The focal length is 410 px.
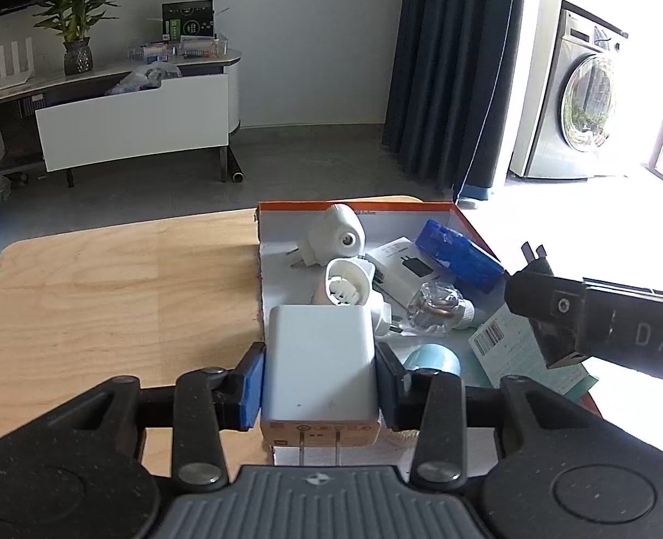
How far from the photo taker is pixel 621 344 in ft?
0.272

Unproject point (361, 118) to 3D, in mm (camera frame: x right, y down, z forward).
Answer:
(135, -675, 1727)

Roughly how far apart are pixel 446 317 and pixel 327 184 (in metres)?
1.129

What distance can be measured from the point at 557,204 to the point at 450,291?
147.4cm

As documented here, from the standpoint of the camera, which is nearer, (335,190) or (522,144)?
(335,190)

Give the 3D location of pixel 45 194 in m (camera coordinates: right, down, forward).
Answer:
(-1.050, -0.271, 1.208)

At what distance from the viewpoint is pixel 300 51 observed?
1449mm

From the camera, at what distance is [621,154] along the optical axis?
1801 millimetres

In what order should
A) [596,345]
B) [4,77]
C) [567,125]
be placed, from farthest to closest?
[567,125], [4,77], [596,345]

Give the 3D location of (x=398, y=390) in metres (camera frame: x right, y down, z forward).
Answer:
(0.018, 0.032, 0.104)

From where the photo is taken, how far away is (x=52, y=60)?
106.6 centimetres

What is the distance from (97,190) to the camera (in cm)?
124.9

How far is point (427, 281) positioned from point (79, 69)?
4.220 ft

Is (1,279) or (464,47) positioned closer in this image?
(1,279)

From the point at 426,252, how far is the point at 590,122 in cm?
177.0

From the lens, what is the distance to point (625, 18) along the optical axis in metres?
1.334

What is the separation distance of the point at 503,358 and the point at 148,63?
1.205 meters

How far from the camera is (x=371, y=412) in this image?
0.115 metres

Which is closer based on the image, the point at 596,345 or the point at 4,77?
the point at 596,345

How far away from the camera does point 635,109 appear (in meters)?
1.646

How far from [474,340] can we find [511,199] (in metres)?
1.335

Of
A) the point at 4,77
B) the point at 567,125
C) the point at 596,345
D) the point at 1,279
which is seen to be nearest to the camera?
the point at 596,345

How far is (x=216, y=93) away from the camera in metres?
1.053
